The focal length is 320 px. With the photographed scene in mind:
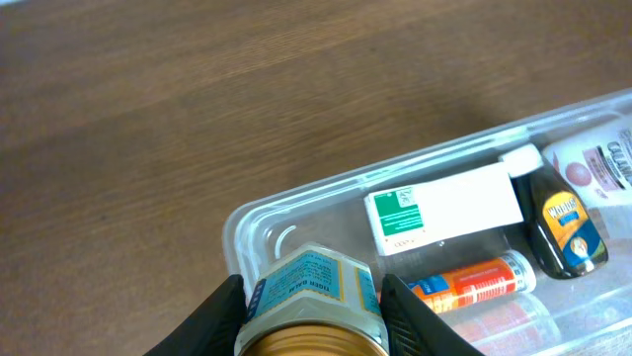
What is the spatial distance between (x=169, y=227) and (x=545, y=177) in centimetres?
32.5

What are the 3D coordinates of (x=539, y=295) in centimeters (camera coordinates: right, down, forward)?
(19.5, 10.2, 27.8)

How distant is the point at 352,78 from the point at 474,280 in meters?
0.210

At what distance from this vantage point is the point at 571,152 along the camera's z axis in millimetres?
252

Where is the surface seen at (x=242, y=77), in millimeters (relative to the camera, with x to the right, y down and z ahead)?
(-73, -98, 312)

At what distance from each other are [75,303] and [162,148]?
14.8 centimetres

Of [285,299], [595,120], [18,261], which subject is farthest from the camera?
[18,261]

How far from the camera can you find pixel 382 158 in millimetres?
299

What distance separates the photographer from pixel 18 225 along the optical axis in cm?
27.8

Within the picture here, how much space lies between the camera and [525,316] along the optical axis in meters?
0.274

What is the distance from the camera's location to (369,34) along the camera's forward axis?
1.070ft

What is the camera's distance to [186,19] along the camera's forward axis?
32.4 centimetres

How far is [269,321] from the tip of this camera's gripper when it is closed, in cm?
2.3

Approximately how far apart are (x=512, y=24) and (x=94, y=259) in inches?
18.28

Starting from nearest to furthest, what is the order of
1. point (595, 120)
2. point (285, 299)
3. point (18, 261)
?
point (285, 299)
point (595, 120)
point (18, 261)

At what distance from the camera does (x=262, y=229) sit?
0.282m

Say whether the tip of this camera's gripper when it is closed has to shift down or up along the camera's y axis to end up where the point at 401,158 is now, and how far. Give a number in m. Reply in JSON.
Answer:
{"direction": "up", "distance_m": 0.052}

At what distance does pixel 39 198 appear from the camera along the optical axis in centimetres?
28.4

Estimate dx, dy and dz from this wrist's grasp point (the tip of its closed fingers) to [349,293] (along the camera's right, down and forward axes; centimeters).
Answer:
(0.9, -0.3, -1.1)

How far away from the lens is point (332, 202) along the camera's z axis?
0.289m

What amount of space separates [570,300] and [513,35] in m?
0.262

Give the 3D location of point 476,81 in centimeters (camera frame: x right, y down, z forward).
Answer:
(15.9, -9.7, 31.9)

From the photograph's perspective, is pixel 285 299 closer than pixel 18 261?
Yes

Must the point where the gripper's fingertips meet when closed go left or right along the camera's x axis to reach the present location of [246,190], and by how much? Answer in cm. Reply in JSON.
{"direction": "left", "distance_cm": 6.3}

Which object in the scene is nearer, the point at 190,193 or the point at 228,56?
the point at 190,193

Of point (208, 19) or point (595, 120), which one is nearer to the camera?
point (595, 120)

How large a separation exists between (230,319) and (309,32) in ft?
1.008
